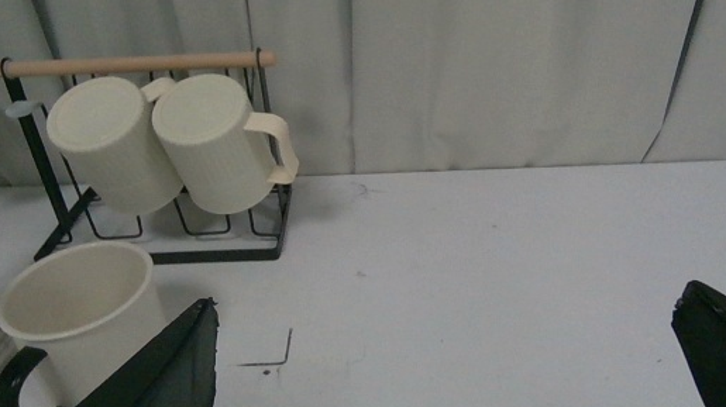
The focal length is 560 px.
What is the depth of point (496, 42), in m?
0.549
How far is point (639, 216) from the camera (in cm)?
56.7
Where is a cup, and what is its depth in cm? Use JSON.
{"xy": [210, 130], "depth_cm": 41.8}
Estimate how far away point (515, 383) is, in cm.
39.5
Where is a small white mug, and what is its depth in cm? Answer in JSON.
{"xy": [85, 306], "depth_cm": 40.4}
